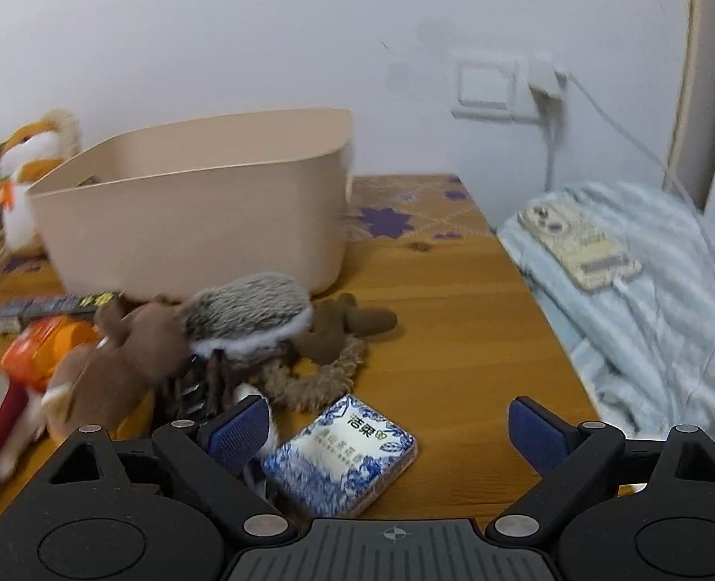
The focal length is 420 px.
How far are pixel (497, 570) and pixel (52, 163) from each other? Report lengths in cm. 55.8 cm
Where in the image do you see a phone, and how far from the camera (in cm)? (579, 240), 41.1 cm
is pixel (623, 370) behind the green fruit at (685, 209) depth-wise I don't see any green fruit in this image.
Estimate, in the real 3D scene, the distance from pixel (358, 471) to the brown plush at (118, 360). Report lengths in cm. 13.4 cm
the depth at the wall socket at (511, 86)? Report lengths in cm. 51.1 cm
